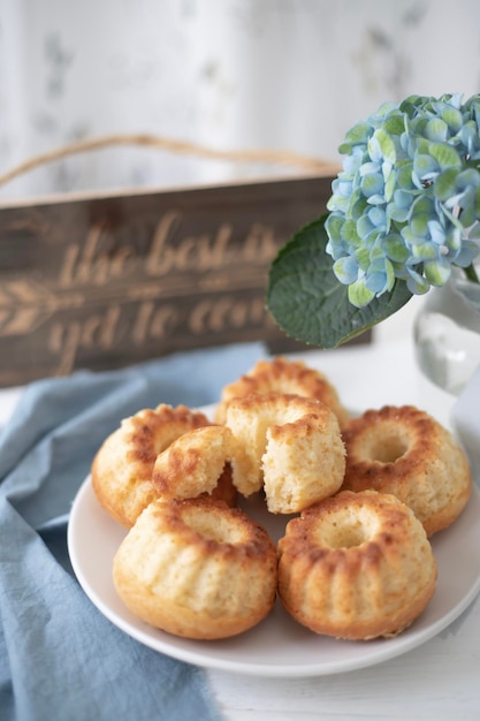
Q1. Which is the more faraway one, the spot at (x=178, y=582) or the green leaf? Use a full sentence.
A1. Checking the spot at (x=178, y=582) against the green leaf, the farther from the camera turns out to be the green leaf.

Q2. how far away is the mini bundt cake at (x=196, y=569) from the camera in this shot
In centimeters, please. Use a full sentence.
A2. The mini bundt cake at (x=196, y=569) appears at a camera distance of 66.8 centimeters.

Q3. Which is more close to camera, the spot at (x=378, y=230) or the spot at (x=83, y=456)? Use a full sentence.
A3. From the camera's viewpoint, the closer of the spot at (x=378, y=230) and the spot at (x=83, y=456) is the spot at (x=378, y=230).

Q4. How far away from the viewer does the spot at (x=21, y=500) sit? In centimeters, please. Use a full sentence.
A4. The spot at (x=21, y=500) appears at a camera distance of 84.0 centimeters.

